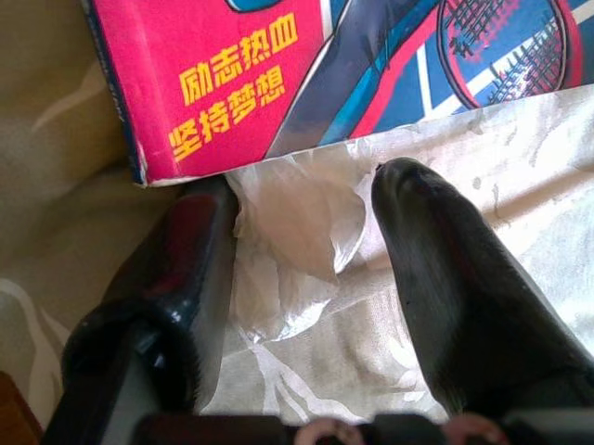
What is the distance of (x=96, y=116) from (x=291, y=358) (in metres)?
0.08

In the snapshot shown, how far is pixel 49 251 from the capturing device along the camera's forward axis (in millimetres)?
82

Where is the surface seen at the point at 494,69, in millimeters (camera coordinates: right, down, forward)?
(62, -47, 116)

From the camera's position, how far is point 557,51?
0.12 metres

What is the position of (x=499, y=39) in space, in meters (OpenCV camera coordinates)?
(0.063, -0.055, 0.114)

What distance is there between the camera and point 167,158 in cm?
7.3

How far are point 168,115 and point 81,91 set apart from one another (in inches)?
0.76

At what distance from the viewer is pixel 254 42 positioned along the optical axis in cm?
7.6

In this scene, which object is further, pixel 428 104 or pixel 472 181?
pixel 472 181

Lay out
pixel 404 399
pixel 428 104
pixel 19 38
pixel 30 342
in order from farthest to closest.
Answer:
pixel 404 399 > pixel 428 104 > pixel 30 342 > pixel 19 38

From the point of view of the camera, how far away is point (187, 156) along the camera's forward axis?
0.245 ft

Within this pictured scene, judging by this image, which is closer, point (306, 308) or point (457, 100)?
point (306, 308)

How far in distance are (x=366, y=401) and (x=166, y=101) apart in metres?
0.11

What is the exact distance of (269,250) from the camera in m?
0.09

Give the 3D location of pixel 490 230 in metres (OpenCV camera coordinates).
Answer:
(0.035, 0.002, 0.067)

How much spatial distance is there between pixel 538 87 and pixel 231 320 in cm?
12.6

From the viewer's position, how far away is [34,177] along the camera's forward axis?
74 millimetres

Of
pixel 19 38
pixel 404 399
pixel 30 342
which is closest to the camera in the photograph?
pixel 19 38

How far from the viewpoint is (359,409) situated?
12.6 centimetres

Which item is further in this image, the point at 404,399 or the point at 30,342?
the point at 404,399

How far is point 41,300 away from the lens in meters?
0.08

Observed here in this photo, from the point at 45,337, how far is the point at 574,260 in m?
0.21

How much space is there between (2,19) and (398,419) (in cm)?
9.1
